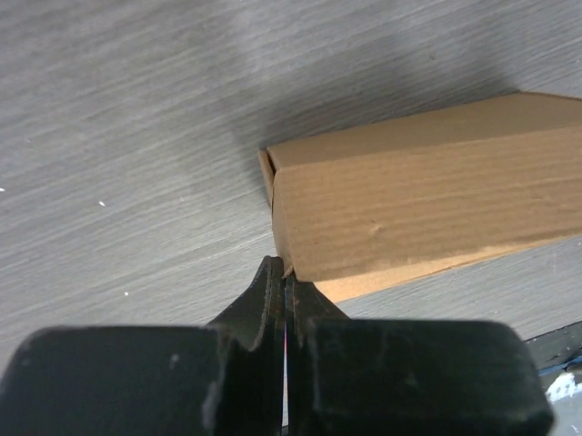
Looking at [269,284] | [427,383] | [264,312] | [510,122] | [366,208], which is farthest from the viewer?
[510,122]

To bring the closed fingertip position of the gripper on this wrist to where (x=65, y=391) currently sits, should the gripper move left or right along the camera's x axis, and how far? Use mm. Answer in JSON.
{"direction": "left", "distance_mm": 16}

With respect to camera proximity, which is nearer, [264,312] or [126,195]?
[264,312]

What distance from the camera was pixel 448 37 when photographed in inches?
8.31

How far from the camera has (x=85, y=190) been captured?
219 mm

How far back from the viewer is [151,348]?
0.107 feet

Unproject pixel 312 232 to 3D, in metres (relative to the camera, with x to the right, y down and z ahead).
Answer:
(0.007, 0.005, 0.127)

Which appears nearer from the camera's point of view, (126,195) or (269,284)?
(269,284)

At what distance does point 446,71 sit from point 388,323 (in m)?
0.230

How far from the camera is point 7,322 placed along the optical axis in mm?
254

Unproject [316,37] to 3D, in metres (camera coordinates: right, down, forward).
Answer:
(0.014, -0.103, 0.200)

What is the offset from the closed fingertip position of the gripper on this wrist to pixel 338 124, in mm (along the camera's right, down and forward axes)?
(33, -78, 76)

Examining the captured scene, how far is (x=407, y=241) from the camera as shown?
0.125 metres

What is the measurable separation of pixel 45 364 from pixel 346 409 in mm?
27

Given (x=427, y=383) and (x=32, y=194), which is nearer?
(x=427, y=383)

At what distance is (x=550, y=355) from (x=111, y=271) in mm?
445

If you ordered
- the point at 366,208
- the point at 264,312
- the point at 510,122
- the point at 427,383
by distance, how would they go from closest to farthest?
the point at 427,383, the point at 264,312, the point at 366,208, the point at 510,122

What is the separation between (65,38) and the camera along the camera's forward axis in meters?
0.181

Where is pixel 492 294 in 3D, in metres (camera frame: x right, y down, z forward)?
(0.184, 0.069, 0.325)

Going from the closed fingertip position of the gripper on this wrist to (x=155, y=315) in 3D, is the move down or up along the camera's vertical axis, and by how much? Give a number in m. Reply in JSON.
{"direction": "down", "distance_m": 0.055}

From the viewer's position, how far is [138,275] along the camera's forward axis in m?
0.254

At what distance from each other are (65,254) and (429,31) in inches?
10.65

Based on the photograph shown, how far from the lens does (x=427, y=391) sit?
30mm

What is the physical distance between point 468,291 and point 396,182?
0.228 meters

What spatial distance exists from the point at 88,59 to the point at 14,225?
11.7 centimetres

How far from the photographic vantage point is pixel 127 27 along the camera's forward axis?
18.3 cm

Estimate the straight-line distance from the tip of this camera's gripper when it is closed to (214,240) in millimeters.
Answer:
114
